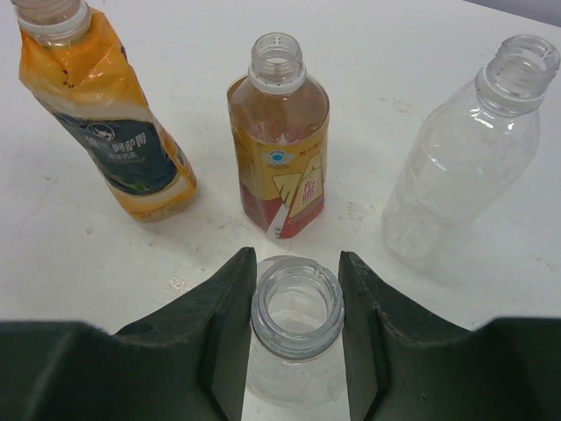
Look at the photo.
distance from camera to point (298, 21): 0.471 m
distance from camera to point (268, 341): 0.128 m
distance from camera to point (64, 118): 0.222 m
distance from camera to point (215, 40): 0.459 m
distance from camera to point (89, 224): 0.360 m
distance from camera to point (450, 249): 0.337 m
